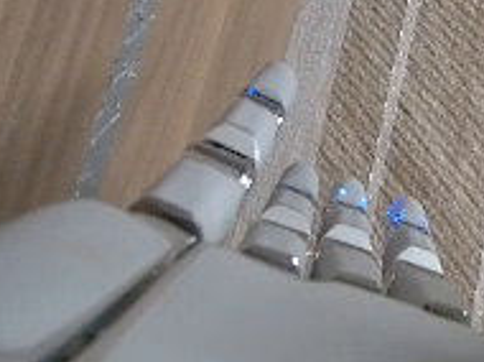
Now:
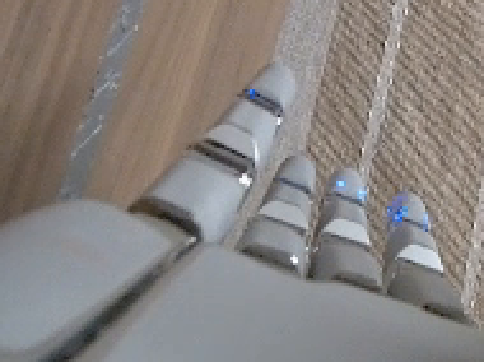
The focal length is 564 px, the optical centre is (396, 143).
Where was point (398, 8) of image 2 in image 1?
out of view
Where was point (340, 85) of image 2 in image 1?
[356, 76]
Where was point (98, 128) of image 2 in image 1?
[115, 116]
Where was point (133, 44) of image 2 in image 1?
[150, 33]
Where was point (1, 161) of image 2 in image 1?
[21, 147]
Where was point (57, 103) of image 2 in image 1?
[75, 90]
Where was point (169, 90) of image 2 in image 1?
[185, 80]
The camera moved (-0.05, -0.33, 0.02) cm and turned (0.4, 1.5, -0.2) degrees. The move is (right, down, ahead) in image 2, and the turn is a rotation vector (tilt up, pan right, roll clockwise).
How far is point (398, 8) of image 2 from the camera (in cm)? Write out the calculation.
Match in image 1: out of view, so can't triangulate
Depth ~ 47.9 cm
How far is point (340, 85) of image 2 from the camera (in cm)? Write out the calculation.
Match in image 1: (356, 76)
Lens distortion: small, but non-square pixels can throw off triangulation
Depth ~ 46.7 cm
